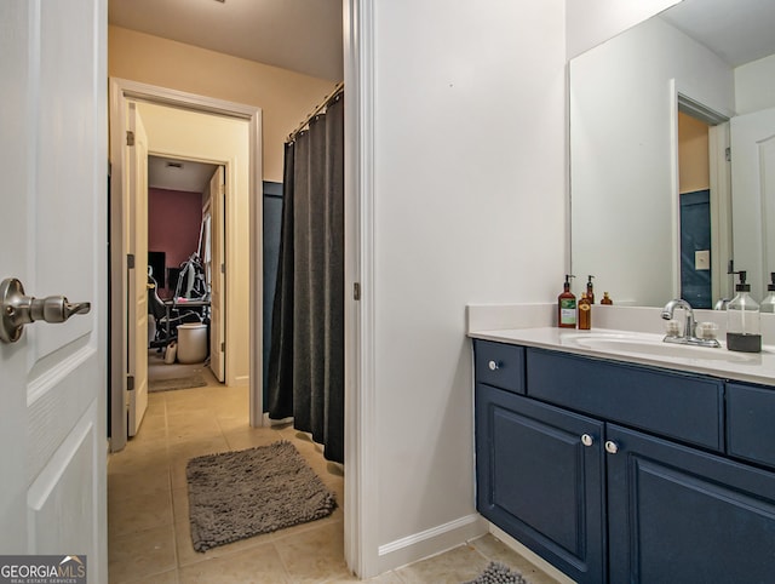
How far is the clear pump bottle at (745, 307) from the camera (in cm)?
124.9
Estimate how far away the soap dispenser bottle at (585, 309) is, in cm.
172.6
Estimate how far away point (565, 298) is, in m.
1.74
